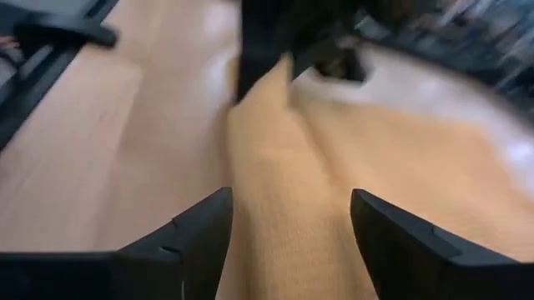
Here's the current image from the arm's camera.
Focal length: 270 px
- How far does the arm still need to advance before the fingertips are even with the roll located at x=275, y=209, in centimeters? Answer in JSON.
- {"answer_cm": 1.3}
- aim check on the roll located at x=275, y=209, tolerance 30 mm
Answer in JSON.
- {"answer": true}
